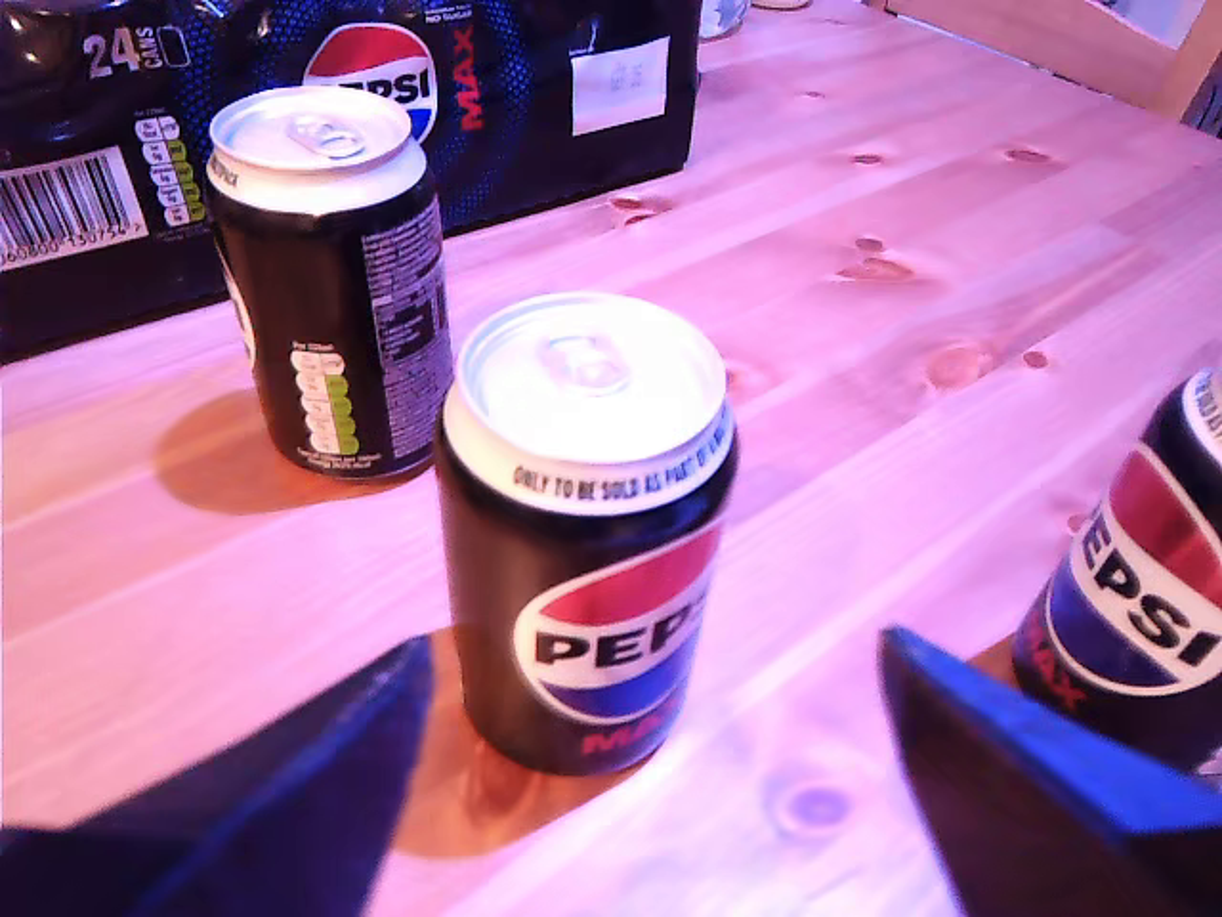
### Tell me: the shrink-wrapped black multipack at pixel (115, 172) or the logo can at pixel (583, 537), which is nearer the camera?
the logo can

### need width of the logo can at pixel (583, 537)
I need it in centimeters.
5.8 centimeters

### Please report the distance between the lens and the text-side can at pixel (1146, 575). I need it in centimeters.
20.2 centimeters

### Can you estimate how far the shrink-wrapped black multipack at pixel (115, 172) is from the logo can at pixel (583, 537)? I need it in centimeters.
26.9 centimeters

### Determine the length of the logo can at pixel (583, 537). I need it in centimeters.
12.0 centimeters

